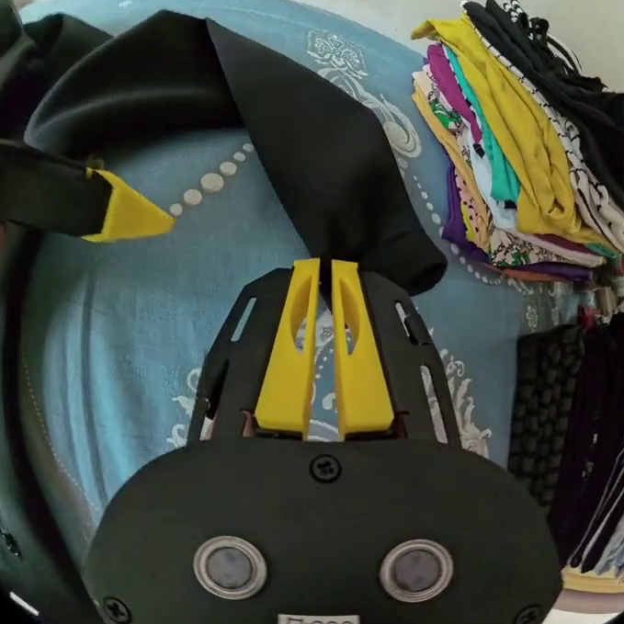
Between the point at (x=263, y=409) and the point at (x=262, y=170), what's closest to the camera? The point at (x=263, y=409).
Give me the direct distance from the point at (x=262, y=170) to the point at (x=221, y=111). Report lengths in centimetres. 5.7 cm.
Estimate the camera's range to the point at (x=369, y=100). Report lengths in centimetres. 21.7 cm.
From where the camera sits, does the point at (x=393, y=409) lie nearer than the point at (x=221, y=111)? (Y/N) Y.
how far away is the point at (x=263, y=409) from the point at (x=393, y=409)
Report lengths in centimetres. 3.4 cm.
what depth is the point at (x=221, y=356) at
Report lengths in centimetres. 7.9 cm.
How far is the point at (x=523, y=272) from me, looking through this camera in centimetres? 22.1 cm.
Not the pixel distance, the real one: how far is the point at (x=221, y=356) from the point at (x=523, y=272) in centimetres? 29.6 cm.
